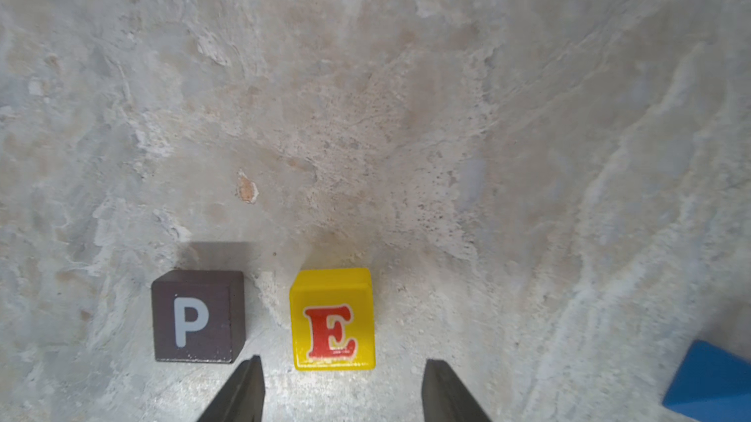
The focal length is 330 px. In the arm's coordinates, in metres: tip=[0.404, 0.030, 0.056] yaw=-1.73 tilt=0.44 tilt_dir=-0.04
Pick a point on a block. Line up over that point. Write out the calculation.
Block: pixel (331, 294)
Where the gripper would land: (347, 337)
Error right in the picture ≈ -0.005 m
Error up in the picture ≈ 0.014 m
Picture right, in the arm's axes = (cos(yaw), sin(yaw)) = (cos(-1.73), sin(-1.73)) = (-0.159, -0.987)
Picture up, in the arm's axes = (-sin(yaw), cos(yaw)) = (0.987, -0.159)
Move = error right × picture right + error up × picture up = -0.005 × (-0.159, -0.987) + 0.014 × (0.987, -0.159) = (0.015, 0.003) m
Target = tip + move = (0.404, 0.030) + (0.015, 0.003) = (0.419, 0.033) m
Distance to move = √(0.015² + 0.003²) = 0.015 m
Lined up before moving (within 0.02 m)? 0.015 < 0.02, so yes
